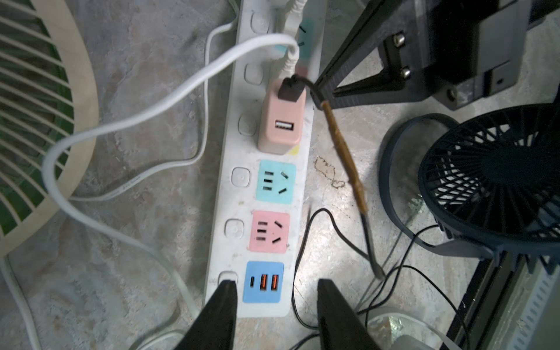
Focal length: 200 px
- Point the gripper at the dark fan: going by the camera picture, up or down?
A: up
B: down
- A
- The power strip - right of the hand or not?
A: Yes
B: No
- B
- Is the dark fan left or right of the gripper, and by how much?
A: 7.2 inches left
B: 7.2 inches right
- B
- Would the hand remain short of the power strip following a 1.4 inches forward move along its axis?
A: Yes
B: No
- A
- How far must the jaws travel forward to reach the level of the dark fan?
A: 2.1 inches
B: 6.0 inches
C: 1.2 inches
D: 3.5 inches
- D
